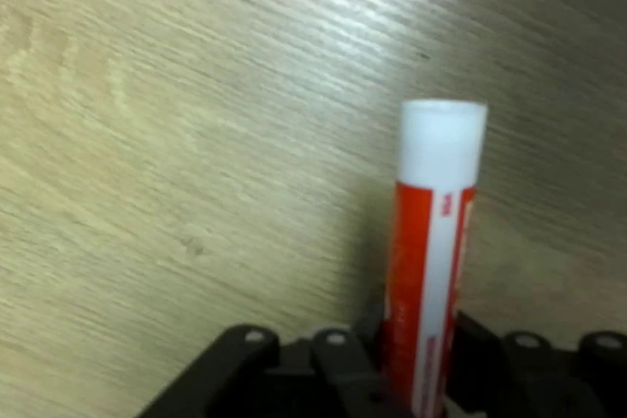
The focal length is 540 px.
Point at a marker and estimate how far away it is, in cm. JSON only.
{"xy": [441, 122], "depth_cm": 11.3}
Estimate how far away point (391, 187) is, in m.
0.21
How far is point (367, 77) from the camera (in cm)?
20.3
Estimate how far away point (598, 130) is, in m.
0.20
